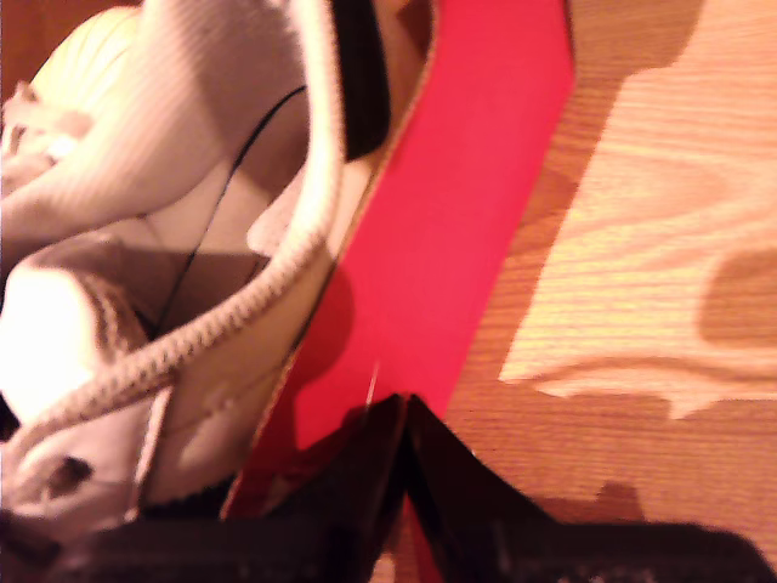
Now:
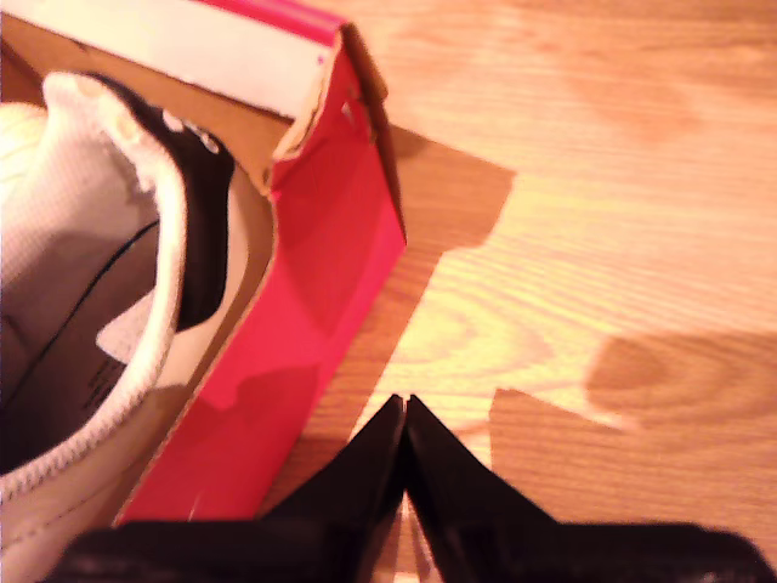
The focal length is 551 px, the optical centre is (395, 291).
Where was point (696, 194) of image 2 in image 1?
out of view
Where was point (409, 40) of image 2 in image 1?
out of view
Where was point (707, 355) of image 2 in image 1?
out of view
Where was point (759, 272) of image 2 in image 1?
out of view
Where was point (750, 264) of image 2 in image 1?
out of view
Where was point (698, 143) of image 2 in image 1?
out of view
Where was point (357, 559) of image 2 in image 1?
on the gripper
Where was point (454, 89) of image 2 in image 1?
out of view
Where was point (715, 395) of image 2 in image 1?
out of view
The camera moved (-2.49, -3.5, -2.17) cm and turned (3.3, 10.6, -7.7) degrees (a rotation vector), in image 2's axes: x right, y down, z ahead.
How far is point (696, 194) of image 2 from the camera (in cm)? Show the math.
In image 1: out of view, so can't triangulate
Depth: about 22.4 cm
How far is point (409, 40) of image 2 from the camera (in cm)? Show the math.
In image 1: out of view, so can't triangulate
Depth: about 27.8 cm
